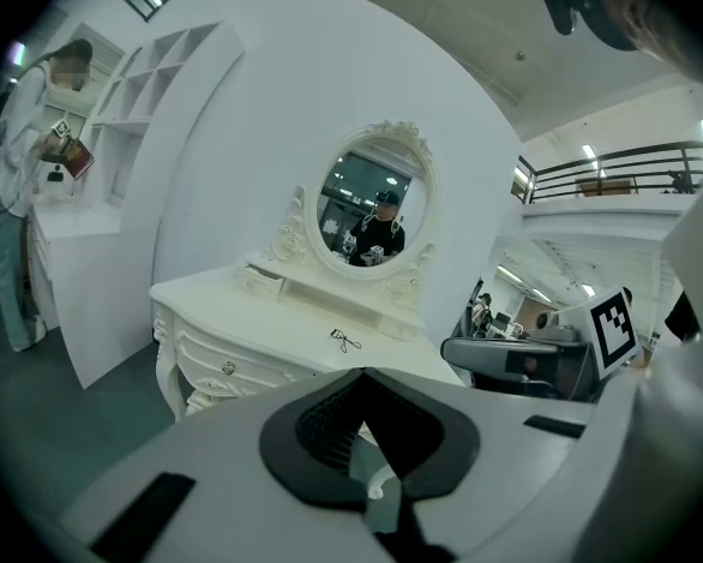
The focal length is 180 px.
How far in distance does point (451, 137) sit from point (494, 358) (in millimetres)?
968

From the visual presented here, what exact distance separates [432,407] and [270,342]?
0.409 meters

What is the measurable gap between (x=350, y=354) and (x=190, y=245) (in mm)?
937

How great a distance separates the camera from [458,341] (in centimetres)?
14.9

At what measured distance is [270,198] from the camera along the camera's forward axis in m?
0.711

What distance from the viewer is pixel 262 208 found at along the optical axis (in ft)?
2.361

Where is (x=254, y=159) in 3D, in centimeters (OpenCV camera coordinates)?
(-43.4, -54.6, 66.9)

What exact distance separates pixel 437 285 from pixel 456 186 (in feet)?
1.548

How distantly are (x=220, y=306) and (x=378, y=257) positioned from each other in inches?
24.10

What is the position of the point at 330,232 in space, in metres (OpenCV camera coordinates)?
(-0.090, -0.210, 0.754)

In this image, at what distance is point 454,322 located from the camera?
874mm

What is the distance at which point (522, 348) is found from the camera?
0.111m

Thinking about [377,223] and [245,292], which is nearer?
[245,292]

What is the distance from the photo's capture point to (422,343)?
74.1cm

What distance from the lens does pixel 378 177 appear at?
2.321ft

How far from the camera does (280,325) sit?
473 millimetres

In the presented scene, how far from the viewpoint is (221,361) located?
0.371 meters

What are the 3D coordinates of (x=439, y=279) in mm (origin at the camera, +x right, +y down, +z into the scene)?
(415, -12, 800)

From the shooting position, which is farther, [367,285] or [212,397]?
[367,285]

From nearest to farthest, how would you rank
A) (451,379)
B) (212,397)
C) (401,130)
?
(212,397) → (451,379) → (401,130)

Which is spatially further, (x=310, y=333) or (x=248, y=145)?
(x=248, y=145)

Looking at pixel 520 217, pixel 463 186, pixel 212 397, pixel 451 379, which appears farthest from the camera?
pixel 520 217

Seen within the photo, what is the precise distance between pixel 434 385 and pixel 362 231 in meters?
0.733
